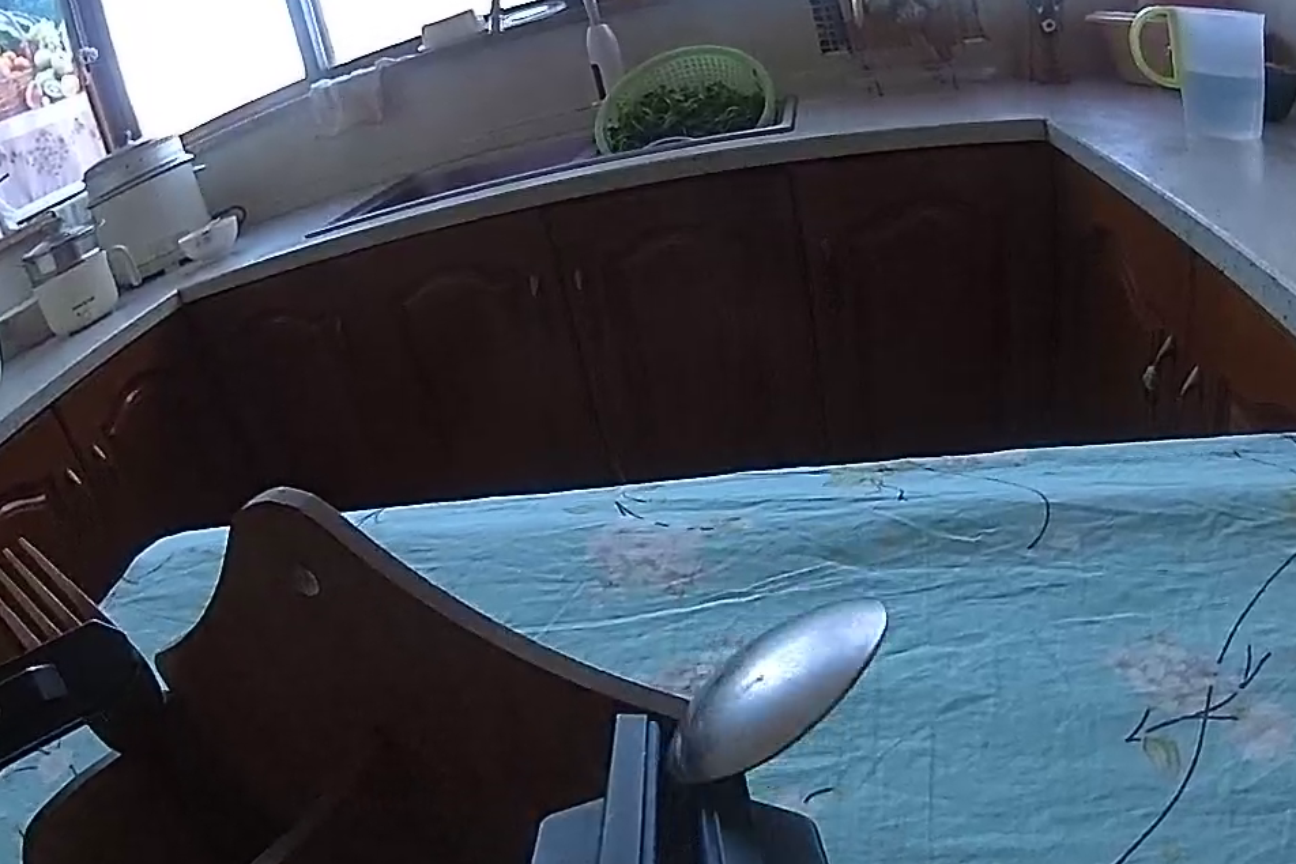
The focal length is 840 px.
Pick the item nearer the photo's right edge: the green colander or the jug? Format: JSON

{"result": "the jug"}

If a laser pointer's dot moved from the jug to the green colander on a screen displaying this picture, would it travel right or left? Format: JSON

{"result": "left"}

Splitting the image down the middle and listing items per half, on which half's list, left or right, does the dark wooden utensil holder at <364, 679> appear? Format: JSON

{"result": "left"}

In a camera coordinate system whose z axis points into the scene, would the green colander sit at a higher z than the jug? Format: JSON

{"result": "yes"}

